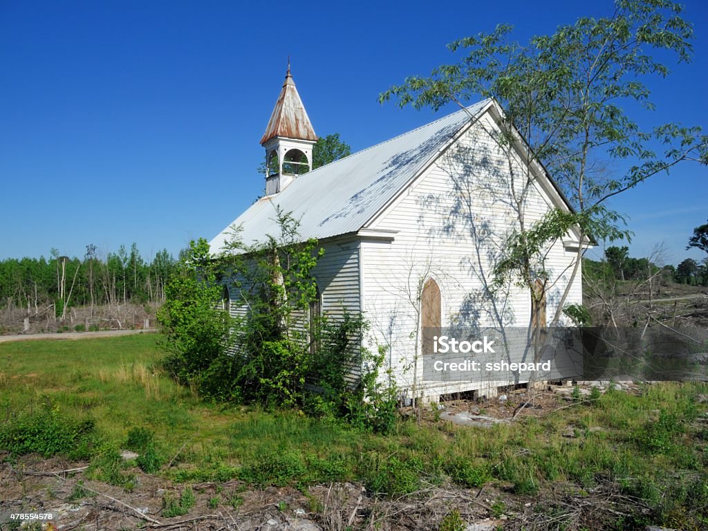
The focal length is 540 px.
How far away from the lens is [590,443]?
926cm

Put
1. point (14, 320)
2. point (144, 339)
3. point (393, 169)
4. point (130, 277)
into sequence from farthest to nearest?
point (130, 277) → point (14, 320) → point (144, 339) → point (393, 169)

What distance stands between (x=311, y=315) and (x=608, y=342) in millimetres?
8903

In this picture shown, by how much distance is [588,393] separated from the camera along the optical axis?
1446 cm

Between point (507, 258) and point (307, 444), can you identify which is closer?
point (307, 444)

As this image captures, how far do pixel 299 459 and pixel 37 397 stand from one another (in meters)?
9.04

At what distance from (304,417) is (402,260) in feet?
14.3

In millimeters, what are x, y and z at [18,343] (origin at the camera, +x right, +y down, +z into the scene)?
(-19671, 4558, 31375)

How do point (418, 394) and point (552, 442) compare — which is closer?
point (552, 442)

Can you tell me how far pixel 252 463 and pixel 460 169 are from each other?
9.35m

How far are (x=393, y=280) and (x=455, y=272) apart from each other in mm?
2105

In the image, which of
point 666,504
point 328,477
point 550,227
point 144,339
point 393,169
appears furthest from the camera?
point 144,339

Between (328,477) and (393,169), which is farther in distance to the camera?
(393,169)

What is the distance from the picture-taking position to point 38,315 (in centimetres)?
4497

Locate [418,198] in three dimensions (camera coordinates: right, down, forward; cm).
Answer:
(164, -171, 1355)

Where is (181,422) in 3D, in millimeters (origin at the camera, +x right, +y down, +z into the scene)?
(-3796, 3461, 11781)

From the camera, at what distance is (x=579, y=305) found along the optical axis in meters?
15.7

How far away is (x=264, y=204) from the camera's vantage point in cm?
2331

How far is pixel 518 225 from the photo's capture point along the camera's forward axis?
15.5 m

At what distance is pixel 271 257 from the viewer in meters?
13.3

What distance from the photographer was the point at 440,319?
1381cm

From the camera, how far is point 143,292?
204ft

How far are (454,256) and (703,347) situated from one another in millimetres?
7892
